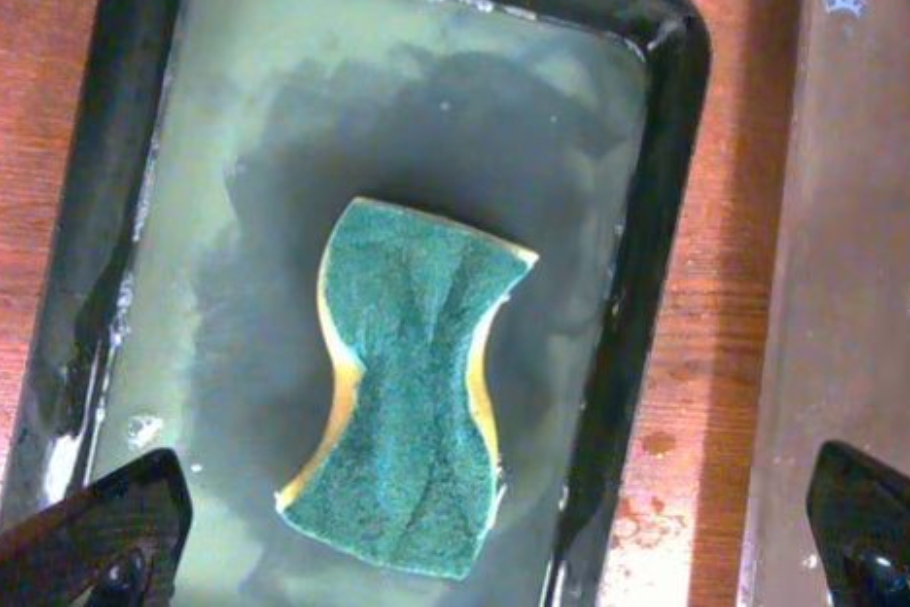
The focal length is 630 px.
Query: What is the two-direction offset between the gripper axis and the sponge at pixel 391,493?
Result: 3.6 centimeters left and 8.7 centimeters down
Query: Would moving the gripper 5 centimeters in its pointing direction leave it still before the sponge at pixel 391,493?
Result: yes
